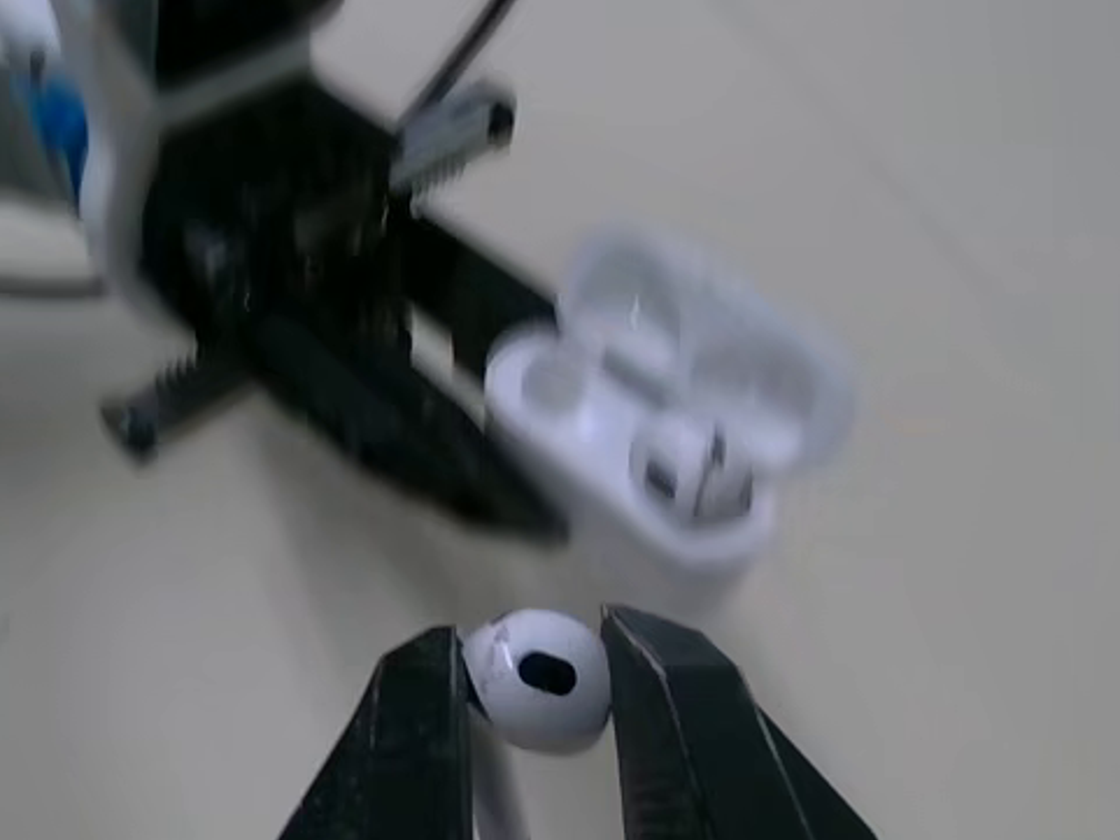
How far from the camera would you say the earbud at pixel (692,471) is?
14 centimetres
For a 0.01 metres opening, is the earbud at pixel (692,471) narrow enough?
no
